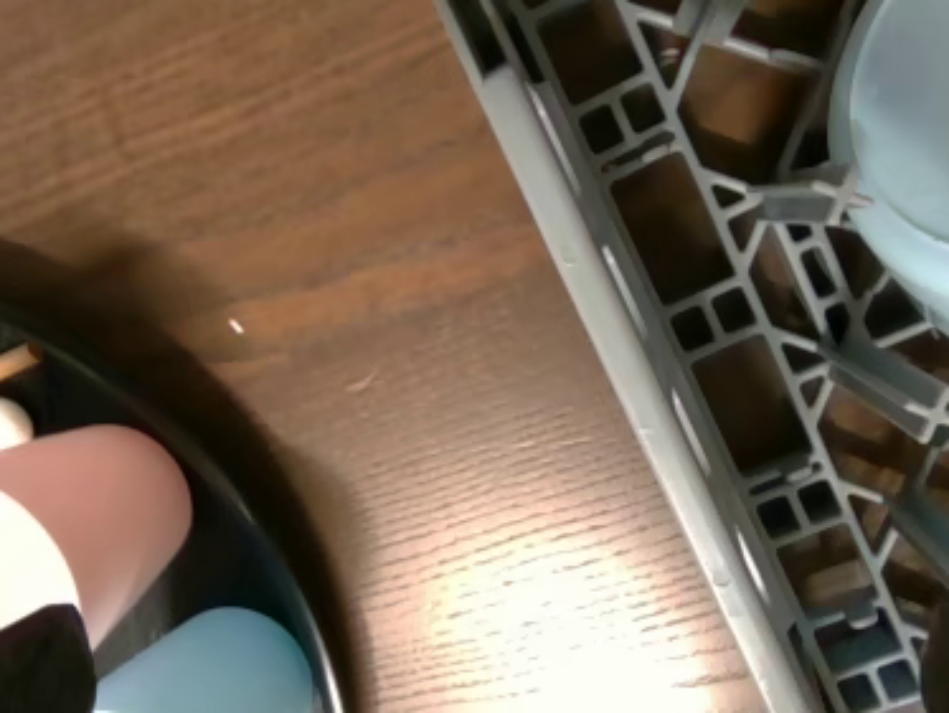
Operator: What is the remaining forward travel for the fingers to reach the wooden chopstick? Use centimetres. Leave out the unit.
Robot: 19.2
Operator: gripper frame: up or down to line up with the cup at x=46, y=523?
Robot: down
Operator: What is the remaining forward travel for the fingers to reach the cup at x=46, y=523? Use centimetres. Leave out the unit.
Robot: 10.8
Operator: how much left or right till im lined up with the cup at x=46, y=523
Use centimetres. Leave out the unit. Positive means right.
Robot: -12.2
